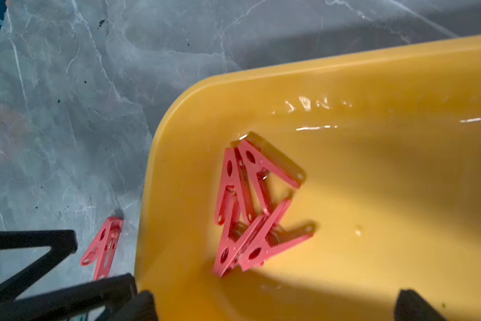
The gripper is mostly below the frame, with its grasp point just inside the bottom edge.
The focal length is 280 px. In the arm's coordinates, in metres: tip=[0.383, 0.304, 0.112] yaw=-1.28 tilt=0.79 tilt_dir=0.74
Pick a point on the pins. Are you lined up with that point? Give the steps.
Pins: pixel (255, 211)
Where the gripper would land if lowered straight down: (326, 266)
Error right in the image ≈ -0.051 m
Error up in the image ≈ 0.033 m
Image right, in the arm's axes = (cos(yaw), sin(yaw)) = (cos(-1.28), sin(-1.28)) = (0.287, -0.958)
Image up, in the arm's axes = (-sin(yaw), cos(yaw)) = (0.958, 0.287)
Move = error right * image right + error up * image up = -0.051 * (0.287, -0.958) + 0.033 * (0.958, 0.287) = (0.017, 0.058) m
New position = tip + move = (0.383, 0.304) + (0.017, 0.058) = (0.400, 0.362) m
Distance to move = sqrt(0.017^2 + 0.058^2) = 0.060 m
Lined up (within 0.02 m)? 0.060 >= 0.02, so no
